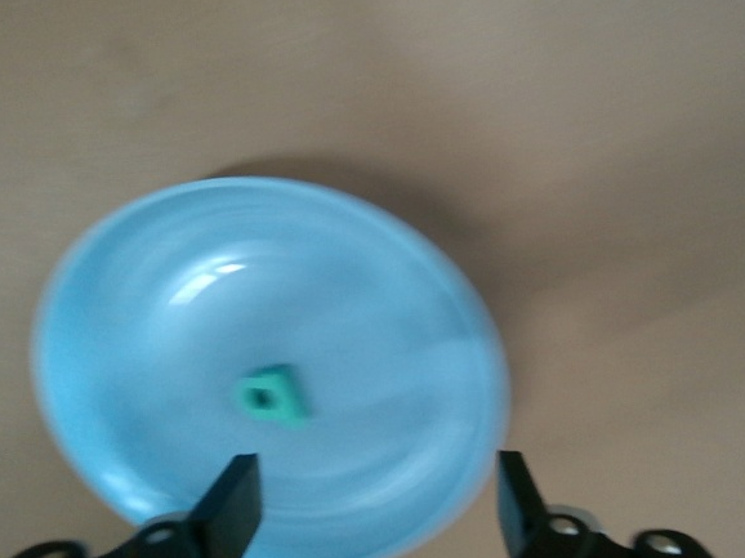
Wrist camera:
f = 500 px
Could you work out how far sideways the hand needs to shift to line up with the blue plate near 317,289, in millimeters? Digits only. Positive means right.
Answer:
-30
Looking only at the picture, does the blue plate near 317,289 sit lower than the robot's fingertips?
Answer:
no
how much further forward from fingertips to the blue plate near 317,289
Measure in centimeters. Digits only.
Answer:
5.6
